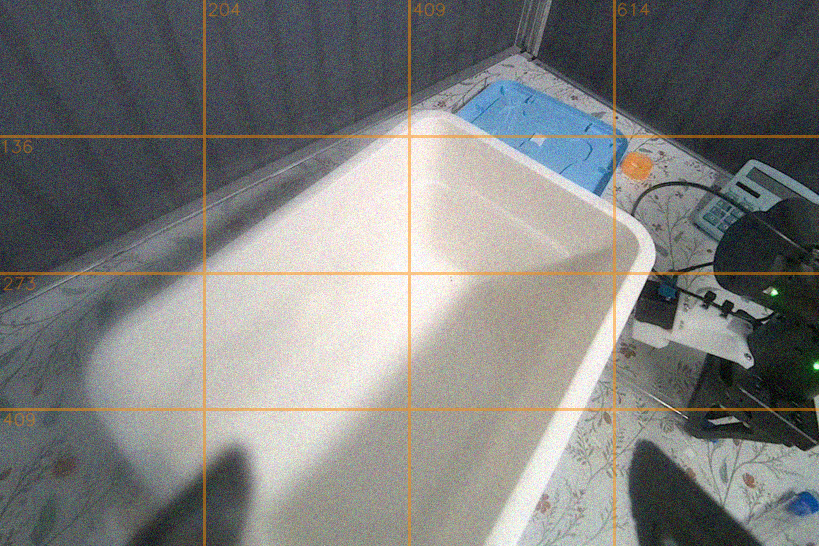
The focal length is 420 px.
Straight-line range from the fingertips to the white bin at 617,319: 8.6 inches.
